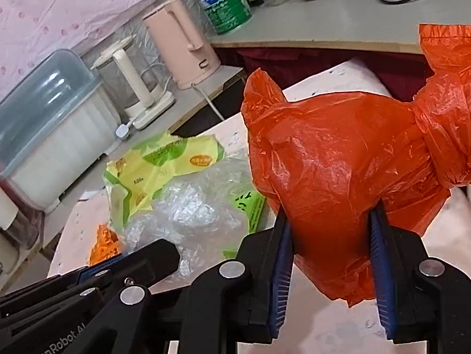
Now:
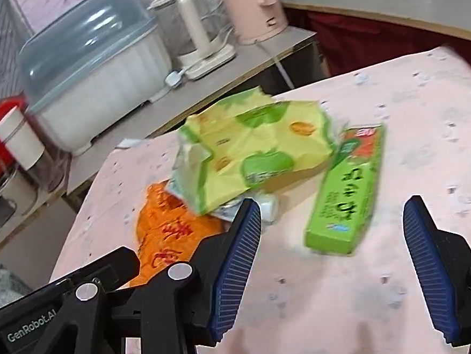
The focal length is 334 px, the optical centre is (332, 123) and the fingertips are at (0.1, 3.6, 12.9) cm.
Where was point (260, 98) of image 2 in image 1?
[167, 138]
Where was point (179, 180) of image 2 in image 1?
[113, 218]
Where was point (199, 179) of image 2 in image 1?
[123, 215]
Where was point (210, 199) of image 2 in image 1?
[133, 230]
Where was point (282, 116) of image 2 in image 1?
[182, 152]
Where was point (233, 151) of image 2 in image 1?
[147, 188]
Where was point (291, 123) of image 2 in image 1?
[191, 157]
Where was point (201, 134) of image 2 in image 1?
[119, 176]
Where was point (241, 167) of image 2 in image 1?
[152, 200]
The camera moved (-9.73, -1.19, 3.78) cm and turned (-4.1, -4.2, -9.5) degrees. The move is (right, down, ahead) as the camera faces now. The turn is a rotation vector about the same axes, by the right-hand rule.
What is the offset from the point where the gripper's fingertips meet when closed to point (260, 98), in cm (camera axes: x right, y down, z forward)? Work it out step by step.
Same point in image 1: (167, 138)
Lens distortion: too large to triangulate
Depth by eye ≈ 34.9 cm
Right of the camera = (x − centre x) × depth / focal length = (260 − 332) × 34.9 / 334 = -7.5 cm
Down from the camera = (y − centre y) × depth / focal length = (98 − 123) × 34.9 / 334 = -2.6 cm
From the fingertips = (right, down, depth) − fingertips = (-7.5, -2.6, 34.9) − (0.1, 3.6, 12.9) = (-7.6, -6.2, 22.0) cm
Between the fingers? no
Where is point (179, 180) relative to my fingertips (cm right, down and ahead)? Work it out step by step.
Same point in image 1: (113, 218)
Lens distortion: too large to triangulate
Depth by eye ≈ 32.4 cm
Right of the camera ≈ -16.2 cm
Down from the camera ≈ 6.0 cm
From the fingertips = (right, down, depth) − fingertips = (-16.2, 6.0, 32.4) − (0.1, 3.6, 12.9) = (-16.3, 2.4, 19.5) cm
Between the fingers? no
